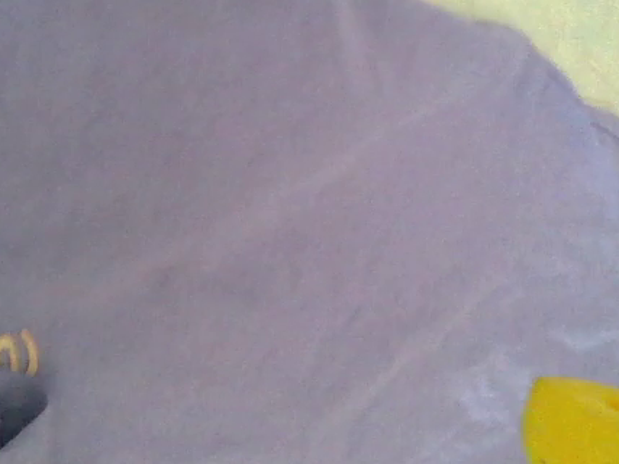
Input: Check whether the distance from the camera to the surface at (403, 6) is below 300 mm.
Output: yes
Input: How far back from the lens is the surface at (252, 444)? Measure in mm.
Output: Maybe 198 mm.
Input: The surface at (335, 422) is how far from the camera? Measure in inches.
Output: Close to 8.5 in.
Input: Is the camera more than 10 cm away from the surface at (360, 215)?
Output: yes
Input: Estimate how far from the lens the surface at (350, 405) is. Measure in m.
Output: Close to 0.216 m.
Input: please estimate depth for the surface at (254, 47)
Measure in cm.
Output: It's about 16.3 cm away.
